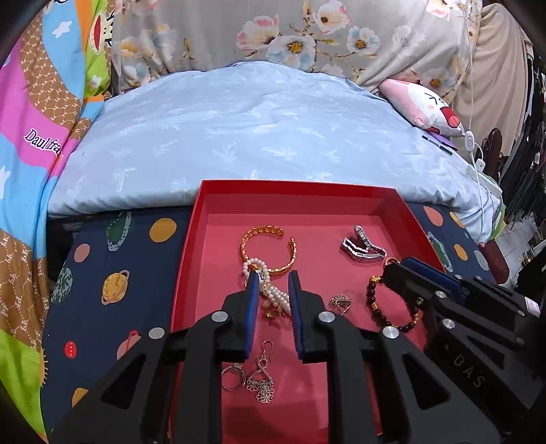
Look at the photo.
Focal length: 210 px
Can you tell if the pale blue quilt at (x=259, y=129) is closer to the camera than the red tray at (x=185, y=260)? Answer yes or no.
no
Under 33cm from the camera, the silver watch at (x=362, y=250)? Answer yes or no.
yes
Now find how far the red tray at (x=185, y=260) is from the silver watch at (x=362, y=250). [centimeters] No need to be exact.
18cm
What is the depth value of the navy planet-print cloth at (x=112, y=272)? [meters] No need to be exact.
0.17m
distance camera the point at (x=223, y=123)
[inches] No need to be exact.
14in
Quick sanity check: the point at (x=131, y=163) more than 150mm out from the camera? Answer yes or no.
yes
